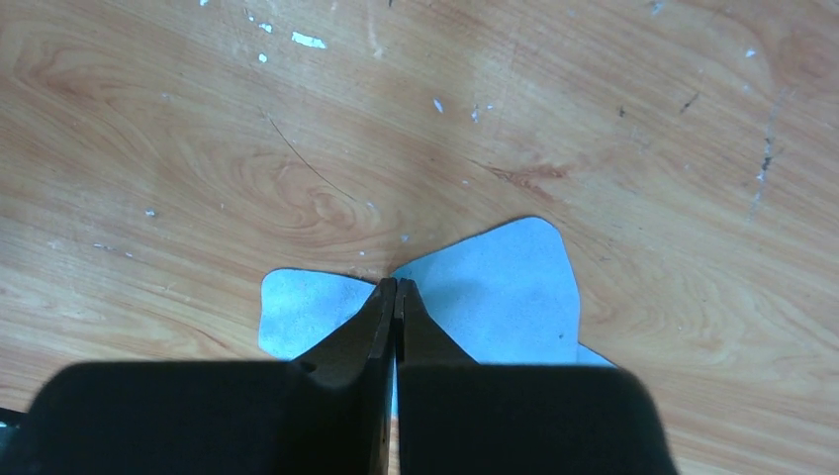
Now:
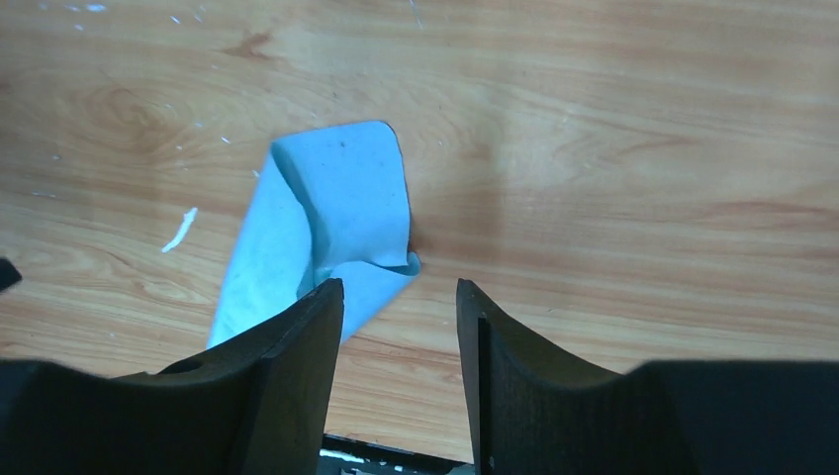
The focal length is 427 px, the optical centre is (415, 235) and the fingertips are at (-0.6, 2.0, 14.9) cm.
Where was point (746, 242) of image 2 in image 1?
out of view
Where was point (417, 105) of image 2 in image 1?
[683, 292]
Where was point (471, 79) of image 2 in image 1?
[755, 286]
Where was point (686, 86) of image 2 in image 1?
out of view
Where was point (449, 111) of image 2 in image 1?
[711, 306]
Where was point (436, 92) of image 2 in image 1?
[712, 287]
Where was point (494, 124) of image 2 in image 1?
[742, 326]
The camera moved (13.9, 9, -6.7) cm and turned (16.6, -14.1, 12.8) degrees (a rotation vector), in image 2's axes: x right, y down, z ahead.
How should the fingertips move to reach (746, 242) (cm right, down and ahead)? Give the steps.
In image 1: out of view, so can't triangulate
Depth by eye ≈ 18.2 cm
Right of the camera ≈ 14.3 cm
Down from the camera ≈ 0.3 cm
Offset = (right, down, depth) - fingertips = (14.3, 0.3, 18.2) - (-0.6, 2.0, 14.9) = (14.9, -1.7, 3.3) cm
If I closed now, would that point be between the fingertips? no
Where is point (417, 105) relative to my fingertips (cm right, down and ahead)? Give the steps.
In image 1: (683, 292)
Lens distortion: small
Corrected for the turn = (683, 292) rotated by (-16.6, 14.1, -12.8) degrees = (915, 359)
Shift in x = 915 - 417 = 498 px
Pixels from centre = 915 - 415 = 500 px
Depth = (focal length * move right - pixels from centre * move ahead) / shift = (427 * 13.9 - 500 * (-6.7)) / 498 = (5935.3 - (-3350)) / 498 = 9285.3 / 498 = 18.6 cm
Right of the camera = (x - centre x) * depth / focal length = (417 - 415) * 18.6 / 427 = 0.1 cm
Down from the camera = (y - centre y) * depth / focal length = (105 - 235) * 18.6 / 427 = -5.7 cm
Offset = (right, down, depth) - fingertips = (0.1, -5.7, 18.6) - (-0.6, 2.0, 14.9) = (0.7, -7.7, 3.7) cm
If I closed now, would that point be between the fingertips? no
